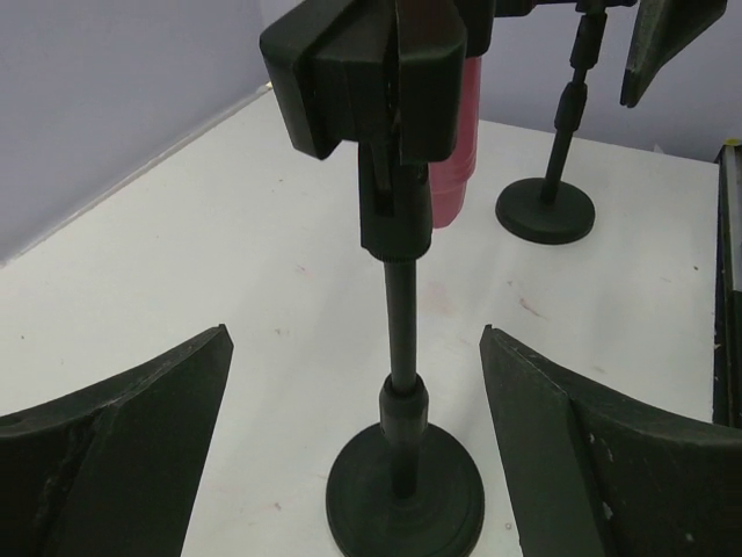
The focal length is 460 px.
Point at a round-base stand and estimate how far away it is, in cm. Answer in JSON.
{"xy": [436, 522], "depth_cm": 29.9}
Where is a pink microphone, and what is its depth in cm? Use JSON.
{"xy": [449, 174], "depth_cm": 18.5}
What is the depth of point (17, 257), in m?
0.537
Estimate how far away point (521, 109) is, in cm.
70.0
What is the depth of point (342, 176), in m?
0.607
